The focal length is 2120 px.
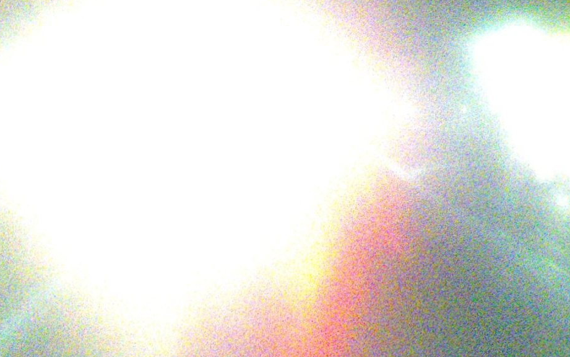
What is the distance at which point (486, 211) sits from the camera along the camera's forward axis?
5799 centimetres

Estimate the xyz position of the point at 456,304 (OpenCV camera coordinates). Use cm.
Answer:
(428, 311, 5294)

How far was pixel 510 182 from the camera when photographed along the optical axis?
52818 millimetres

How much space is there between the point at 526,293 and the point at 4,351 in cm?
4639

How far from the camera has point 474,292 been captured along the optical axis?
52941mm

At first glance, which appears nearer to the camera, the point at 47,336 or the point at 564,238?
the point at 47,336

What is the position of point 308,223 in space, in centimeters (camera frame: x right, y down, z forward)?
(27, 51, 2452)

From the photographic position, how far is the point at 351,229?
2445 cm

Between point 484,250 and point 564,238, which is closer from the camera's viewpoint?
point 564,238

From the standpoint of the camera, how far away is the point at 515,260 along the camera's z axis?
173 feet

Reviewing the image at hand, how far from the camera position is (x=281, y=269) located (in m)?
24.4

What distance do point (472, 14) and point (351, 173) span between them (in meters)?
42.3

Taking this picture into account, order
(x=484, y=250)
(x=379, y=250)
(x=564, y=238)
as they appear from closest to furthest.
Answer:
(x=379, y=250) < (x=564, y=238) < (x=484, y=250)

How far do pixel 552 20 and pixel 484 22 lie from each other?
875 centimetres

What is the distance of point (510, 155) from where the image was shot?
2084 inches

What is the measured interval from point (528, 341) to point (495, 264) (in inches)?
81.4

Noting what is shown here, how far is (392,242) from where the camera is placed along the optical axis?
2440 centimetres

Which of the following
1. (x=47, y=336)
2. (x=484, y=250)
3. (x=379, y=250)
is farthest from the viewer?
(x=484, y=250)

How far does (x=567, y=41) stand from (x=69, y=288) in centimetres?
4318

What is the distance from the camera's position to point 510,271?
5796 cm

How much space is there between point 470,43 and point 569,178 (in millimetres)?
14370

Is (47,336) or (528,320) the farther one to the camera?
(528,320)

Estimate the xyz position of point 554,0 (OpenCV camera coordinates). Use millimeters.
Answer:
(7330, -4808, 57601)
